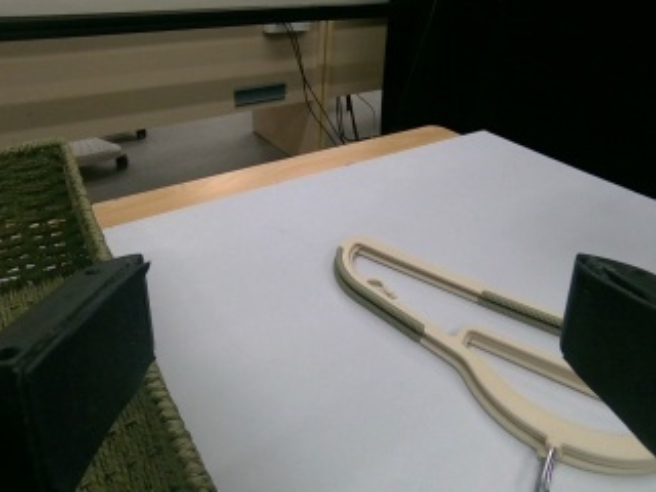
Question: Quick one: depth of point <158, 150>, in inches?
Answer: I'd estimate 79.6 inches.

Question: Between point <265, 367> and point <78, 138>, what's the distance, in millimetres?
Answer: That's roughly 1320 millimetres.

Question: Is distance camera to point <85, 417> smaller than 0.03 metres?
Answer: No.

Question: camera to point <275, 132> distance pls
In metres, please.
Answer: Estimated at 2.104 metres.

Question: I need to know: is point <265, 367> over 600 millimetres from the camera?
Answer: No.

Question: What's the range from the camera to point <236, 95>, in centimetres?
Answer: 156.6 centimetres.

